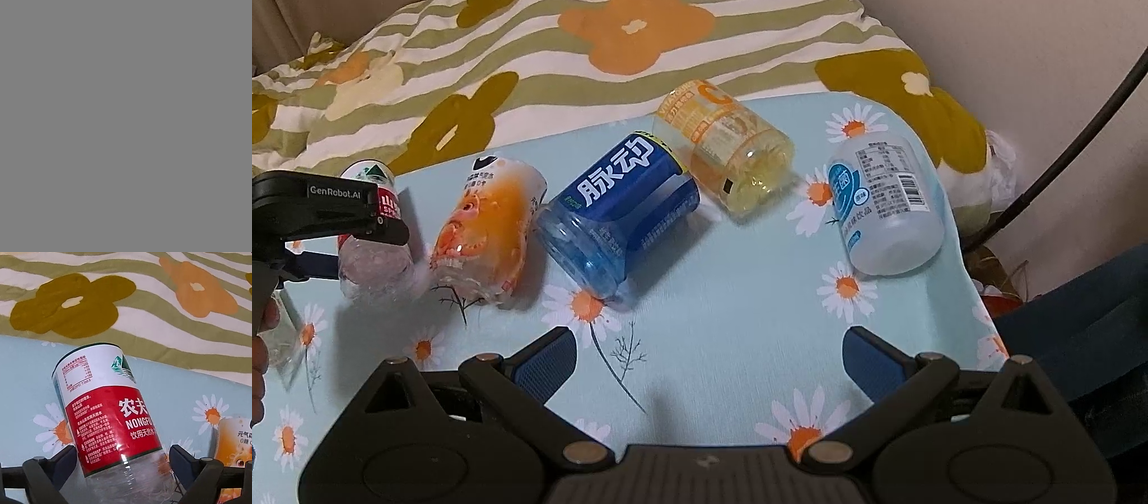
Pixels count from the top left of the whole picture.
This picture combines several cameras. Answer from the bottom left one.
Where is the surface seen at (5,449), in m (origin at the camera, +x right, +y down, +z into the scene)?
(-0.108, 0.061, 0.160)

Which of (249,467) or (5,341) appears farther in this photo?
(5,341)

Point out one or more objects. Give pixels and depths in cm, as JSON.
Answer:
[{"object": "bottle", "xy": [111, 426], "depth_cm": 13.2}, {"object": "striped flowered blanket", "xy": [128, 288], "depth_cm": 50.1}]

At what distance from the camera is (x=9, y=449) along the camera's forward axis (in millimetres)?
161

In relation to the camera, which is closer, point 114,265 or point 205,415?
point 205,415

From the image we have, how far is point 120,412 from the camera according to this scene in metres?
0.136

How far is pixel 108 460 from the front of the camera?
0.411ft

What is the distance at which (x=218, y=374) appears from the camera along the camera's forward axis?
40.9 cm

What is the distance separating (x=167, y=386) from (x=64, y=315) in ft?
1.130

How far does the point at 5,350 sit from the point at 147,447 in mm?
179

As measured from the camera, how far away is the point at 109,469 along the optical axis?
127 mm

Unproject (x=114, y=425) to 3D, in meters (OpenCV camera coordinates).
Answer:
(-0.007, 0.029, 0.132)

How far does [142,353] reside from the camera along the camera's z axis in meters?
0.436

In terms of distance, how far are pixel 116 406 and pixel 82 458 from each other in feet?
0.141

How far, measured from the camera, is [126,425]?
0.132 meters

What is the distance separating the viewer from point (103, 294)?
49.7 cm

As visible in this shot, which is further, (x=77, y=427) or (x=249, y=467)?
(x=77, y=427)

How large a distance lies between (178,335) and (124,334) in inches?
5.36
